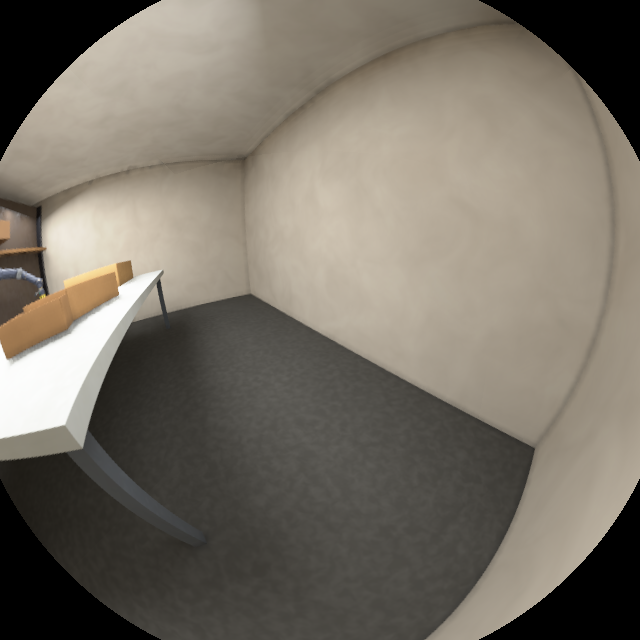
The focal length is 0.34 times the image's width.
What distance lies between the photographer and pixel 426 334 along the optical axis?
114.1cm

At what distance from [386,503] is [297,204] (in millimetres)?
2268

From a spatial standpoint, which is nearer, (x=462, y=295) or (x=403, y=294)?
(x=462, y=295)

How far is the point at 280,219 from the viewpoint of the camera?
7.167 ft

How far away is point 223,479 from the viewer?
2.249 feet

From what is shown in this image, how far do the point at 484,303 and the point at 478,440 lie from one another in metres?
0.71

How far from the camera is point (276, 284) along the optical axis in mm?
2630

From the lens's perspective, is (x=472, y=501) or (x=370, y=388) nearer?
(x=472, y=501)

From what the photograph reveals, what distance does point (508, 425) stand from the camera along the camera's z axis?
748mm

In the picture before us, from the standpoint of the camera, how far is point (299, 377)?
55.88 inches

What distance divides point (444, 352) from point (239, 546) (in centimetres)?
132.7

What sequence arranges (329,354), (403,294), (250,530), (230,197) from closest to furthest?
(250,530)
(403,294)
(329,354)
(230,197)

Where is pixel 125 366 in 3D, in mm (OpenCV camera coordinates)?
(-1815, 434, 1395)

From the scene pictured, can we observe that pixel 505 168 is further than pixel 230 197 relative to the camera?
No

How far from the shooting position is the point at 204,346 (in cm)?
181.7

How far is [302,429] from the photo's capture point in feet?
3.27

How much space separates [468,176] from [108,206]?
3.99 metres

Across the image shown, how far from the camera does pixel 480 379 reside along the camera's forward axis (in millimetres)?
892

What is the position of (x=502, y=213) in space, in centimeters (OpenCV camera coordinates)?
(80.5, -47.0, 62.3)

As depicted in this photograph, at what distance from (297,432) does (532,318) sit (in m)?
1.25

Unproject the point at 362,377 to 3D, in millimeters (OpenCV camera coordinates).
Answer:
(287, 388, 1400)

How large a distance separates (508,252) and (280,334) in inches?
74.80

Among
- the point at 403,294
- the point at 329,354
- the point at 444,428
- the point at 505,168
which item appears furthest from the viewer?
the point at 329,354
